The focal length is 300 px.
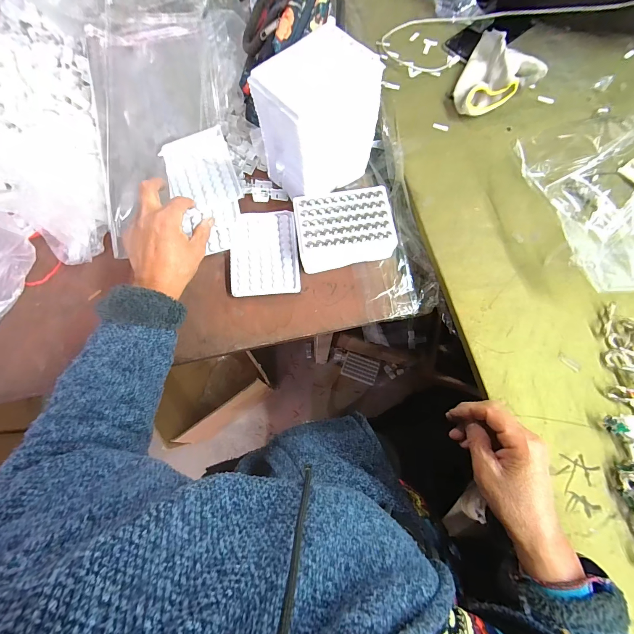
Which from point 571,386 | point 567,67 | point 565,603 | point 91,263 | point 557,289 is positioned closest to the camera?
point 565,603

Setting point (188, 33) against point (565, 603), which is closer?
point (565, 603)

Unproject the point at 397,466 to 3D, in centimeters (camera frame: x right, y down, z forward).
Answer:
(12.2, 22.9, 46.4)

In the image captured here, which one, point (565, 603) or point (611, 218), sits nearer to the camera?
point (565, 603)

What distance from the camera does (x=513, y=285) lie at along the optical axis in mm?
388

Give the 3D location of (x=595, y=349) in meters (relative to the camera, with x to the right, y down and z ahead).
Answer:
(0.334, 0.039, 0.364)

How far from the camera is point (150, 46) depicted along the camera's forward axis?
0.46 m

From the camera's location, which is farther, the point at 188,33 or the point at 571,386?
the point at 188,33

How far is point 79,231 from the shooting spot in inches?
15.86

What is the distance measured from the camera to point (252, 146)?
0.47m

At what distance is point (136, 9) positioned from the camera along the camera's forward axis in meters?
0.45

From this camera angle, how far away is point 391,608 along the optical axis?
7.23 inches

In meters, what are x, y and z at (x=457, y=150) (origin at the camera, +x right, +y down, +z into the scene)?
(0.210, -0.249, 0.455)

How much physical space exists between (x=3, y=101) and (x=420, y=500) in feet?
2.90

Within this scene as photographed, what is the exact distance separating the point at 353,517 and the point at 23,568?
0.20m

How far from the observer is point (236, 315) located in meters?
0.42

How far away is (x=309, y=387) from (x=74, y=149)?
87.3 centimetres

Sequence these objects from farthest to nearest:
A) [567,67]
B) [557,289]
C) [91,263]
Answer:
[567,67] → [91,263] → [557,289]

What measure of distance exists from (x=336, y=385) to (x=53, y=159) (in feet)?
3.03

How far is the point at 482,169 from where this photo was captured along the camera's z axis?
44.6 centimetres

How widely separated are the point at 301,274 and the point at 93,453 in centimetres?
30.1

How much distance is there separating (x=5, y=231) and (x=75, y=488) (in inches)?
14.51

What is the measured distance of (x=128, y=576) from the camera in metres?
0.14
